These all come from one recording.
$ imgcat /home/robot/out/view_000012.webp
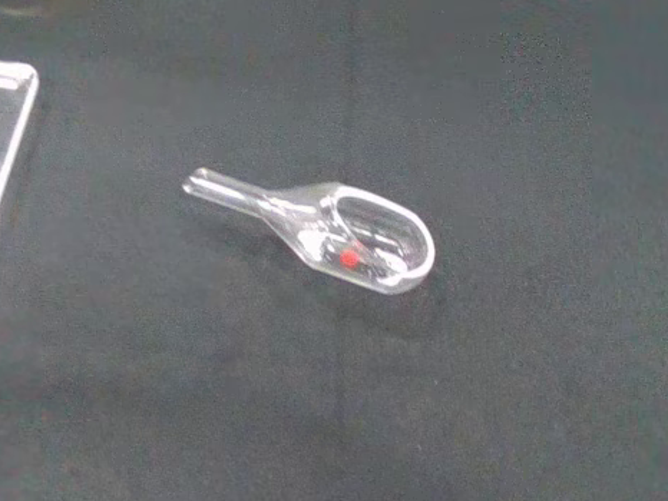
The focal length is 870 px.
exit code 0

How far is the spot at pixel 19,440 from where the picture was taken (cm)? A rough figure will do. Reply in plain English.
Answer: The spot at pixel 19,440 appears at a camera distance of 30cm.
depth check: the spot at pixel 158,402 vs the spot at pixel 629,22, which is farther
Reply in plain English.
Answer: Checking the spot at pixel 158,402 against the spot at pixel 629,22, the farther from the camera turns out to be the spot at pixel 629,22.
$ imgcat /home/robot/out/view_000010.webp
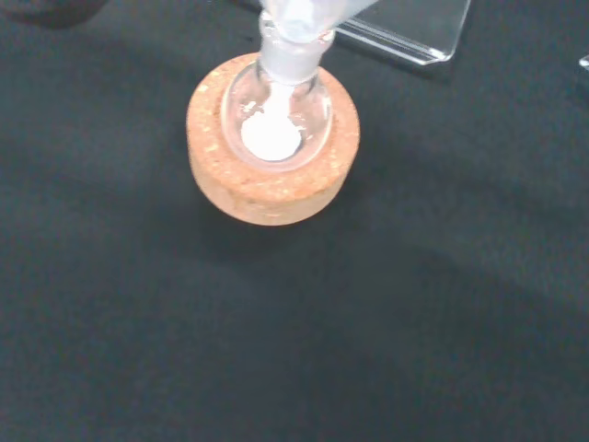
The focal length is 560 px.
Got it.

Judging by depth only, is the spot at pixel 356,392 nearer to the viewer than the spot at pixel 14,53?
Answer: yes
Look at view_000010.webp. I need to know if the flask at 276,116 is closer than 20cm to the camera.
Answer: no
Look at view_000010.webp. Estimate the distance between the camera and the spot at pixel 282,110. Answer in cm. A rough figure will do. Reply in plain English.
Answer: The camera's distance to the spot at pixel 282,110 comes out to 24cm.
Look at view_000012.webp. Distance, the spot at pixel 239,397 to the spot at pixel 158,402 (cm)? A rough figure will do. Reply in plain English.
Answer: distance from the spot at pixel 239,397 to the spot at pixel 158,402 is roughly 3cm
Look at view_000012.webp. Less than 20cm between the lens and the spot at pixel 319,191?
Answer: no
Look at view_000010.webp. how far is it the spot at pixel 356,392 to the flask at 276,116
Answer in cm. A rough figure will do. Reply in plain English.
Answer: The real-world distance between the spot at pixel 356,392 and the flask at 276,116 is approximately 13cm.
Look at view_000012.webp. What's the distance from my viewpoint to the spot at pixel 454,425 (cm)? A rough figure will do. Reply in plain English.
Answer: The range from the camera to the spot at pixel 454,425 is 33cm.
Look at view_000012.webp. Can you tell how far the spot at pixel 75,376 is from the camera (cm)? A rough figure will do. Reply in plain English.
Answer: The distance from the camera to the spot at pixel 75,376 is 32cm.
